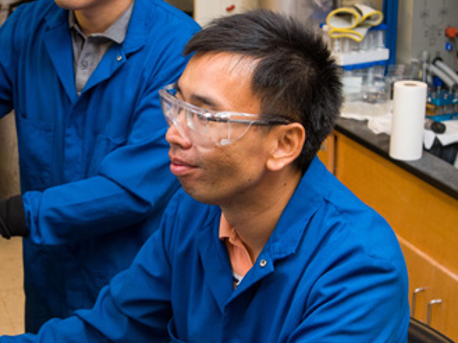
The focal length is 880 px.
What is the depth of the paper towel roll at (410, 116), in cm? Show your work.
Edge pixels: (411, 80), (405, 161)
Real span ≈ 21.9 cm
Apparent span = sqrt((411 - 405)^2 + (161 - 80)^2) = 81 px
Depth = focal length * real span / apparent span = 880 * 21.9 / 81 = 237.9 cm
